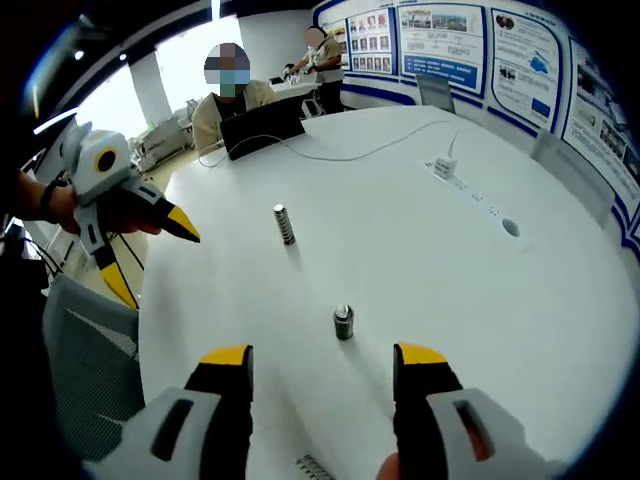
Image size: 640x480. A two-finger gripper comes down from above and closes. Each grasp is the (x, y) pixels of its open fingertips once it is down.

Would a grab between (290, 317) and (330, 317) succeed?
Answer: No

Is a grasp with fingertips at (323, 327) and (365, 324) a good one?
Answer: Yes

